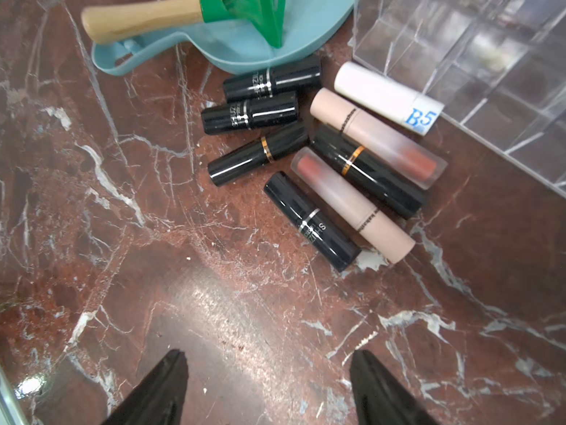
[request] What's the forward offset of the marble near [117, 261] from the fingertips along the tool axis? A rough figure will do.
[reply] 13 cm
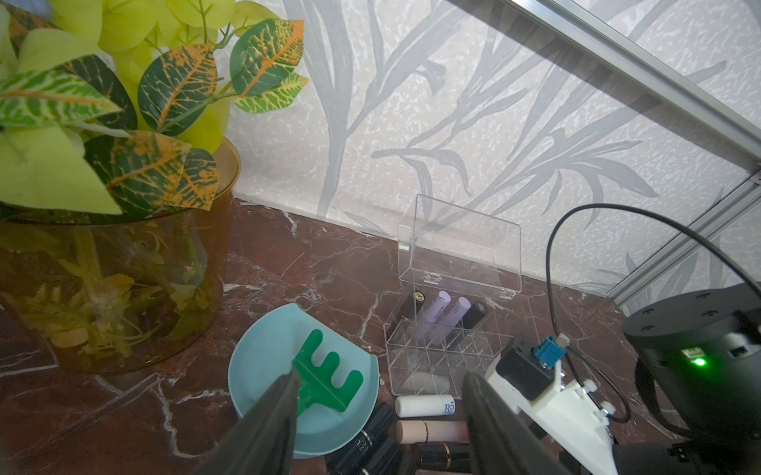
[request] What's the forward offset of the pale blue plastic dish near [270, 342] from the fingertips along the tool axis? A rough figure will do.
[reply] 15 cm
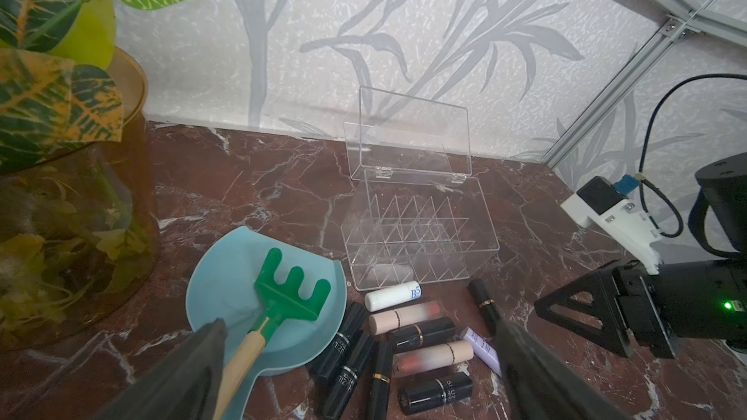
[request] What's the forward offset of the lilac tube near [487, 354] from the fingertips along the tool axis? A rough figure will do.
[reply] 13 cm
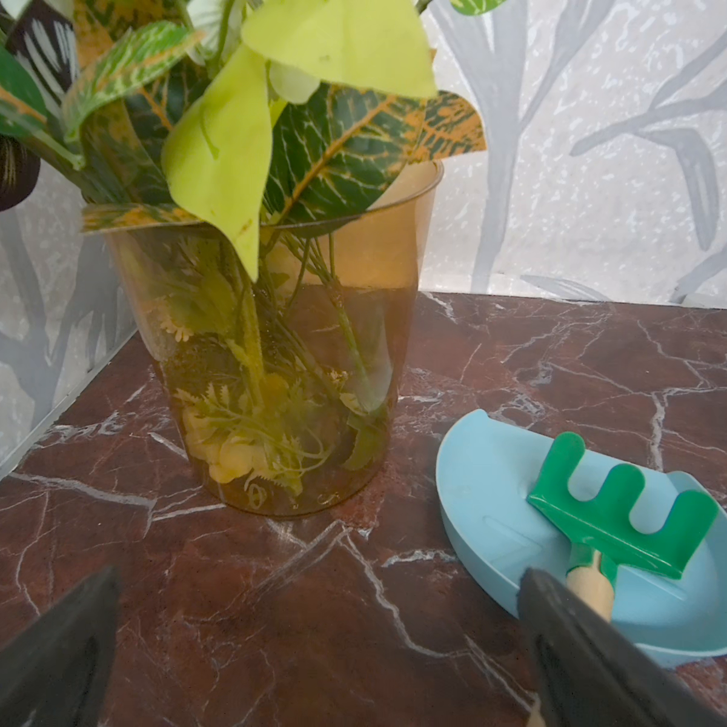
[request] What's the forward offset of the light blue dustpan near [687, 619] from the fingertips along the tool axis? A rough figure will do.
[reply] 6 cm
